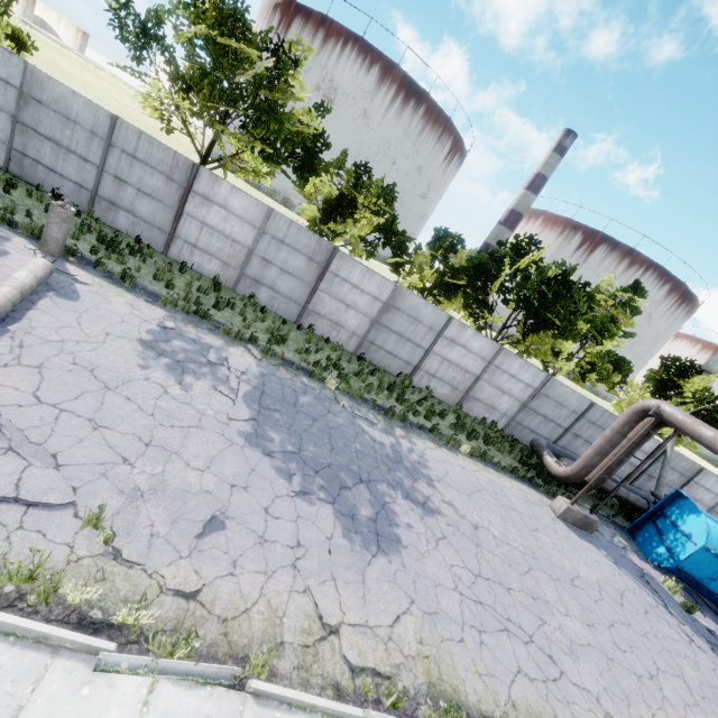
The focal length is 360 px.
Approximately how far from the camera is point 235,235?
1413 centimetres

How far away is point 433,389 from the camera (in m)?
17.2

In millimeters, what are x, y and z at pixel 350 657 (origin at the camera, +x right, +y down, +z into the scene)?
(-116, 4128, 4957)

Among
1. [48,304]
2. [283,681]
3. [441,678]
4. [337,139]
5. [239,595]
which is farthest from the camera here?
[337,139]

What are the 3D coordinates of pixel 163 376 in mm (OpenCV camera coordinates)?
(-4375, 389, 8023)

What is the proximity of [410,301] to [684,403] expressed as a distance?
63.4 feet

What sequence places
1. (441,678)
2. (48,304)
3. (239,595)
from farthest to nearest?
(48,304), (441,678), (239,595)

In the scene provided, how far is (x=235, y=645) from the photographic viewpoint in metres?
4.43

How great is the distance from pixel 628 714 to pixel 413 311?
1281 centimetres

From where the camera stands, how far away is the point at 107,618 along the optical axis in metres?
3.95

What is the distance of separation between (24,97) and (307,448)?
15236 mm

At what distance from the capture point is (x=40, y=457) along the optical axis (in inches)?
201

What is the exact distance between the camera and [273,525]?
6.22 m

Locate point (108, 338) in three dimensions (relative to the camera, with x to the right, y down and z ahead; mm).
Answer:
(-5675, -470, 8125)

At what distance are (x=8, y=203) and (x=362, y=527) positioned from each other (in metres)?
14.1

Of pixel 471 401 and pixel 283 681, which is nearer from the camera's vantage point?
pixel 283 681

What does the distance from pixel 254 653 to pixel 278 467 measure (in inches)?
135

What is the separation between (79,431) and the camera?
5.77 meters

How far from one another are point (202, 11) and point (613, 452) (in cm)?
2201

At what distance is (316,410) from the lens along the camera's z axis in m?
10.4

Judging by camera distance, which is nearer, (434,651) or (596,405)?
(434,651)

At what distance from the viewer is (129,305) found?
9773 millimetres

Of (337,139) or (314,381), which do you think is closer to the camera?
(314,381)
